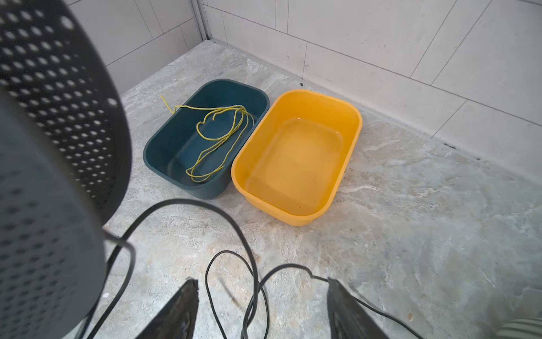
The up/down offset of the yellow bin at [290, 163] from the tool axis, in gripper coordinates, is 5 centimeters down.
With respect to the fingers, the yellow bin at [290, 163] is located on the right.
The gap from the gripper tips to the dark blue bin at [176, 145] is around 37 centimeters.
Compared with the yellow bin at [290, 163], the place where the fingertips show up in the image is lower.
